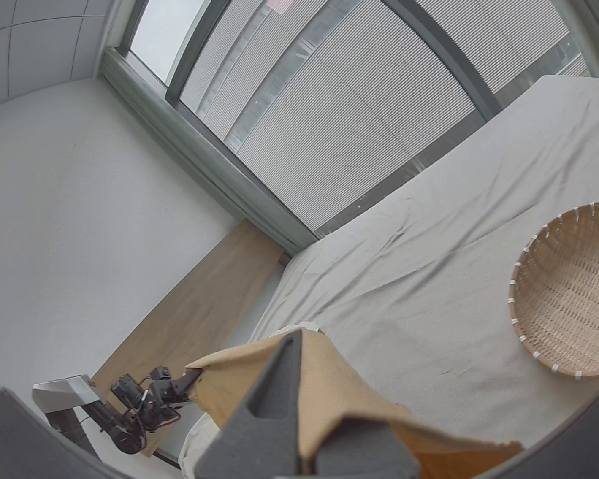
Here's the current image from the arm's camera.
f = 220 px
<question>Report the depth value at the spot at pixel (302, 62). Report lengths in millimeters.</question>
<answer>About 1027 millimeters</answer>
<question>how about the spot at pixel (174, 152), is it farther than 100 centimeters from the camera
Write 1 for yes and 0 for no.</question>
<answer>1</answer>
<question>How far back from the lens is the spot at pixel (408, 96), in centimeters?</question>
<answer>About 95.0 centimeters</answer>
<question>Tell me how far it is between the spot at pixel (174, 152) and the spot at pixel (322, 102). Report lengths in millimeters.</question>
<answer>About 1169 millimeters</answer>
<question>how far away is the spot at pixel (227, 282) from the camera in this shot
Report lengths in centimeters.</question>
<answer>About 129.5 centimeters</answer>
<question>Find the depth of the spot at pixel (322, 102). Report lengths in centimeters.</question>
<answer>About 113.2 centimeters</answer>
